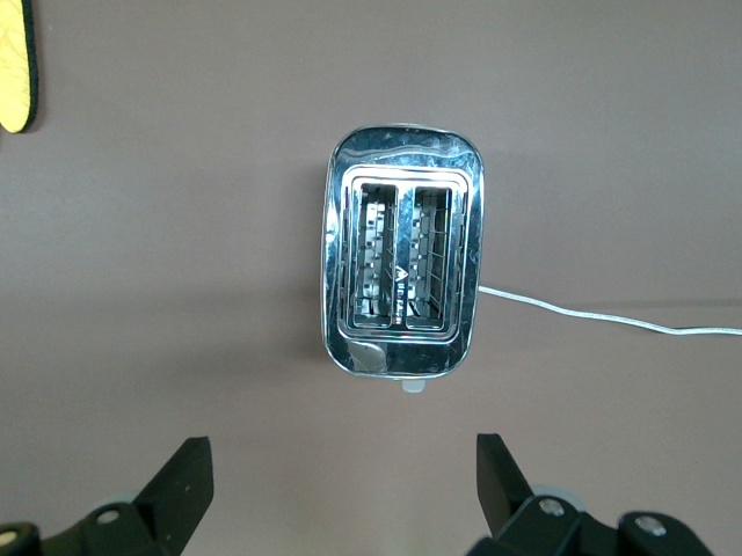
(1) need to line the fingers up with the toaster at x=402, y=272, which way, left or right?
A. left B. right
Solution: B. right
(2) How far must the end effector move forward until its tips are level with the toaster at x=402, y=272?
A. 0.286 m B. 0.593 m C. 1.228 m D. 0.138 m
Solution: A. 0.286 m
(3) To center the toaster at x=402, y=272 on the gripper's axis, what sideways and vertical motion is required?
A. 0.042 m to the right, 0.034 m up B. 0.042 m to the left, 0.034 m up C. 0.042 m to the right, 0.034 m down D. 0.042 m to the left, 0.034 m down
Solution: A. 0.042 m to the right, 0.034 m up
